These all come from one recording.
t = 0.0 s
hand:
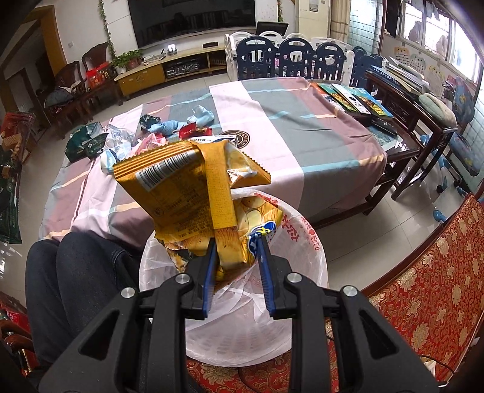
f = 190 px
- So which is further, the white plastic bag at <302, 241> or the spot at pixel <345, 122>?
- Comparing the spot at pixel <345, 122> and the white plastic bag at <302, 241>, the more distant object is the spot at pixel <345, 122>.
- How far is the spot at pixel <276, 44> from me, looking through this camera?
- In this image, the depth of the spot at pixel <276, 44> is roughly 1.233 m.
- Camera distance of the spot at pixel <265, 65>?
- In camera coordinates, the spot at pixel <265, 65> has a depth of 1.345 m.
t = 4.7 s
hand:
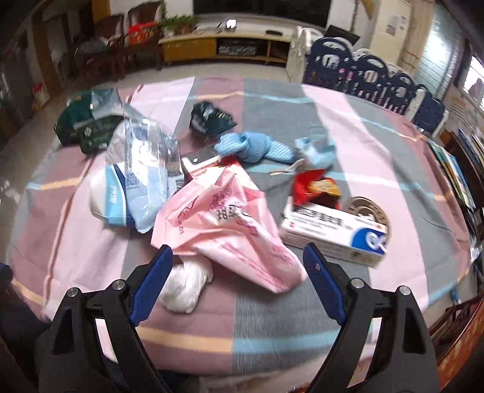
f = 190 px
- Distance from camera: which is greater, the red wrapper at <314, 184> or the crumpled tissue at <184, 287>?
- Ranking the red wrapper at <314, 184> and the crumpled tissue at <184, 287> by depth, the farther comes out as the red wrapper.
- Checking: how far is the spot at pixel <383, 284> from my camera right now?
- The scene depth at the spot at pixel <383, 284> is 0.156 m.
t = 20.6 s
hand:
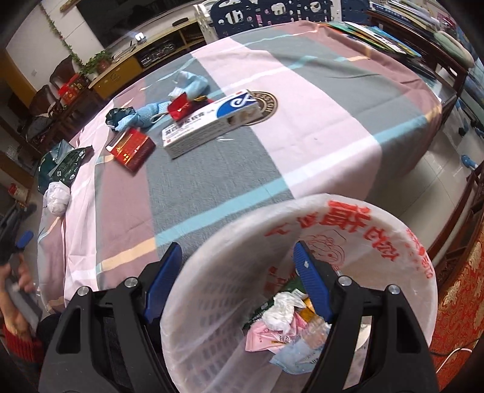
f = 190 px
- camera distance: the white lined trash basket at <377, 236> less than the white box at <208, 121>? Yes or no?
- yes
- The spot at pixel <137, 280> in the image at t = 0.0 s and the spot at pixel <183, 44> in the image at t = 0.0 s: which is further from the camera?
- Of the spot at pixel <137, 280> in the image at t = 0.0 s and the spot at pixel <183, 44> in the image at t = 0.0 s, the more distant from the viewpoint is the spot at pixel <183, 44> in the image at t = 0.0 s.
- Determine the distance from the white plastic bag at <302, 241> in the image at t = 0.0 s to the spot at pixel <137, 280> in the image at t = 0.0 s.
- The Euclidean distance from the white plastic bag at <302, 241> in the image at t = 0.0 s to the spot at pixel <137, 280> in the image at t = 0.0 s measures 0.314 m.
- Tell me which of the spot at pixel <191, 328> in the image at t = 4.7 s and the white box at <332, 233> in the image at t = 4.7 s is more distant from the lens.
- Looking at the spot at pixel <191, 328> in the image at t = 4.7 s and the white box at <332, 233> in the image at t = 4.7 s, the one further back is the white box at <332, 233> in the image at t = 4.7 s.
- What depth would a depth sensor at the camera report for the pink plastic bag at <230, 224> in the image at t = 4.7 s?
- The camera is separated from the pink plastic bag at <230, 224> in the image at t = 4.7 s by 0.142 m.
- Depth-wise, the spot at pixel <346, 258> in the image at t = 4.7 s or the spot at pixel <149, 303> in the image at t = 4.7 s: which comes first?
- Comparing the spot at pixel <346, 258> in the image at t = 4.7 s with the spot at pixel <149, 303> in the image at t = 4.7 s, the nearer to the camera is the spot at pixel <149, 303> in the image at t = 4.7 s.
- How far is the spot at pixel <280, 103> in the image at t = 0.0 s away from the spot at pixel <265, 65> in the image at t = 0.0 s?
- Measured in 3D, the distance from the spot at pixel <280, 103> in the image at t = 0.0 s to the spot at pixel <265, 65> in the image at t = 0.0 s is 1.199 m.
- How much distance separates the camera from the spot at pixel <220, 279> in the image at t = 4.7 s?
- From the look of it, the spot at pixel <220, 279> in the image at t = 4.7 s is 0.164 m from the camera.
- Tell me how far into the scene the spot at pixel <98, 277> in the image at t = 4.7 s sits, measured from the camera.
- The spot at pixel <98, 277> in the image at t = 4.7 s is at a depth of 0.143 m.
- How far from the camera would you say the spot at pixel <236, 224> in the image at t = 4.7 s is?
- The spot at pixel <236, 224> in the image at t = 4.7 s sits 0.141 m from the camera.
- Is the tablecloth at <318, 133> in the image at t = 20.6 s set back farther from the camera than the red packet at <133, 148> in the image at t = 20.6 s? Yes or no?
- no
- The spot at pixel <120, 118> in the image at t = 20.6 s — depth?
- The camera's distance to the spot at pixel <120, 118> in the image at t = 20.6 s comes out to 0.264 m.
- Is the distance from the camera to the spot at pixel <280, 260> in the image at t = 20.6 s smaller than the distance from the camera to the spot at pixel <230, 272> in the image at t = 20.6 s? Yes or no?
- no
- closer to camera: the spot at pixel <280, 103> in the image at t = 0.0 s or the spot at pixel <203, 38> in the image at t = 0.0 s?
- Between the spot at pixel <280, 103> in the image at t = 0.0 s and the spot at pixel <203, 38> in the image at t = 0.0 s, the one that comes first in depth is the spot at pixel <280, 103> in the image at t = 0.0 s.
